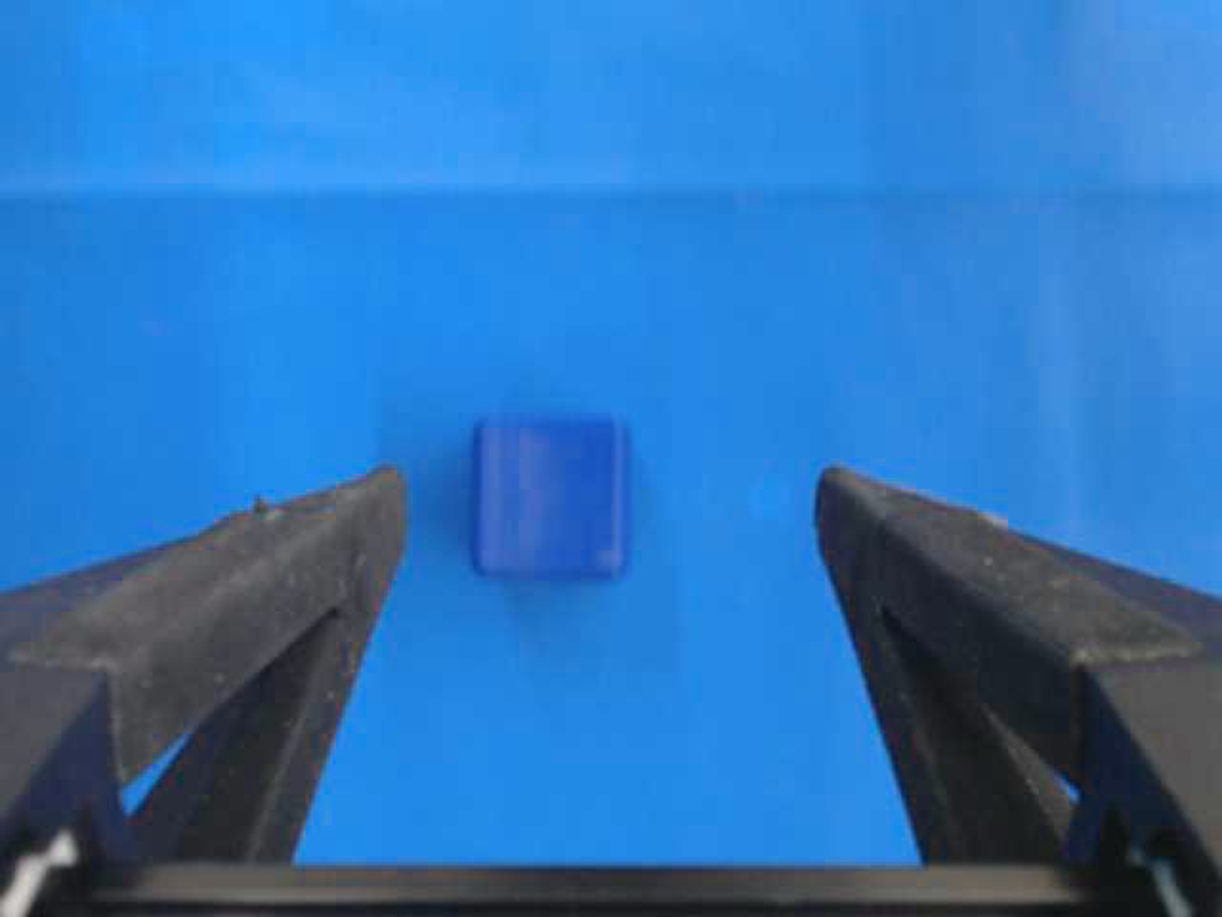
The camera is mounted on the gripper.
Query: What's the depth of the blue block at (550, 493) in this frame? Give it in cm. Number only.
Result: 29.5
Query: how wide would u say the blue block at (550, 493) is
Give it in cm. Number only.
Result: 3.8
